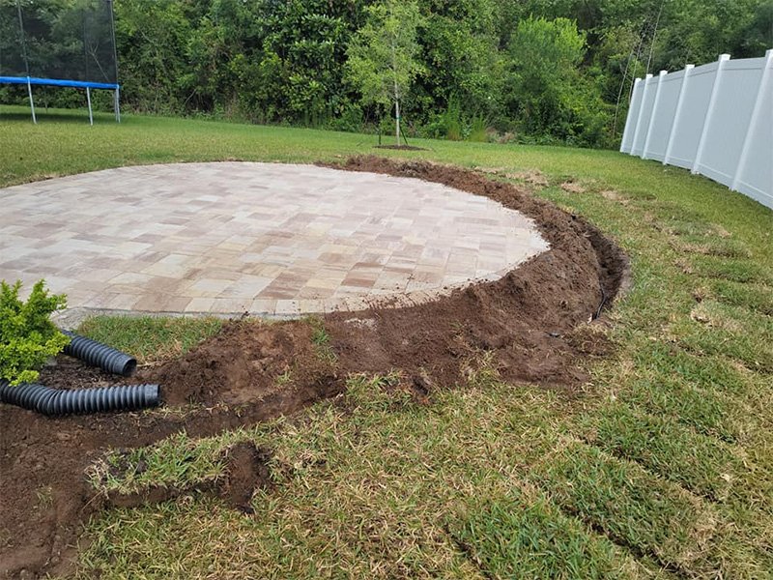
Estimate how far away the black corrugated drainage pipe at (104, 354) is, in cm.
221.7
